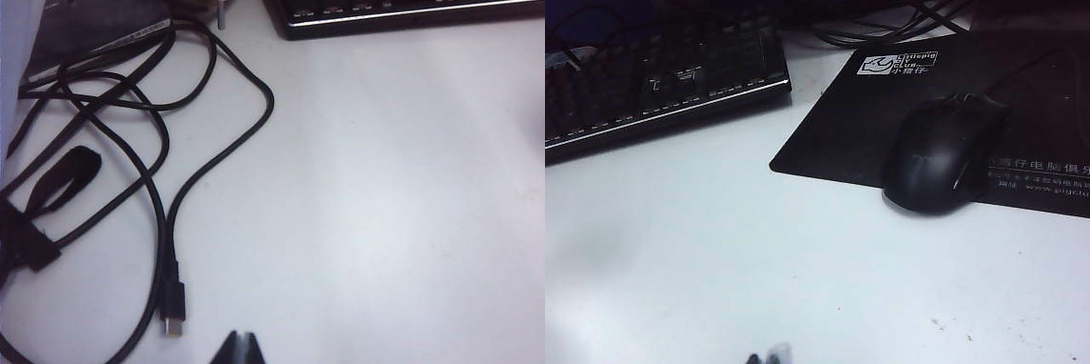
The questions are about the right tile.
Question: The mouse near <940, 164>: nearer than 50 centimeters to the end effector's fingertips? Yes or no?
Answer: yes

